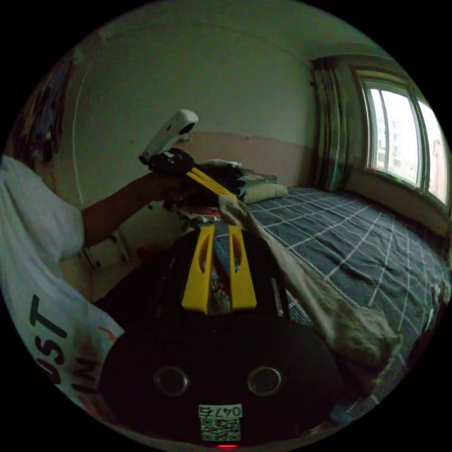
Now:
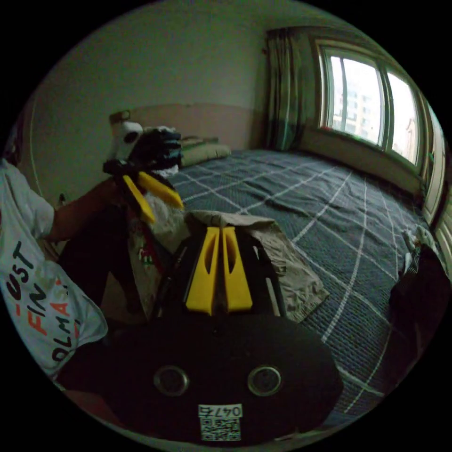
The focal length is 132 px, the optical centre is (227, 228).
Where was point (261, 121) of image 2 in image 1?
[311, 158]
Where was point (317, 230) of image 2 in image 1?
[379, 298]
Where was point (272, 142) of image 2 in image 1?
[320, 181]
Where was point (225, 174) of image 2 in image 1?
[295, 224]
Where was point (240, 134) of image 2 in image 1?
[292, 171]
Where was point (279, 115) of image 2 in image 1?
[330, 154]
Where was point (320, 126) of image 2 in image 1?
[366, 167]
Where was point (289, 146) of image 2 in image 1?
[337, 186]
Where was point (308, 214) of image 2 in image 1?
[373, 281]
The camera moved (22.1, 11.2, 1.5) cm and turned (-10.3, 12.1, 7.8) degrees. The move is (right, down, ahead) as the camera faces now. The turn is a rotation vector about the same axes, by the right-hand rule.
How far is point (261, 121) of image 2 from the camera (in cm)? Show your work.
Same point in image 1: (311, 158)
Lens distortion: too large to triangulate
Estimated depth: about 143.5 cm
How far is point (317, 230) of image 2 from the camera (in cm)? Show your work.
Same point in image 1: (379, 298)
Lens distortion: too large to triangulate
Estimated depth: about 34.8 cm
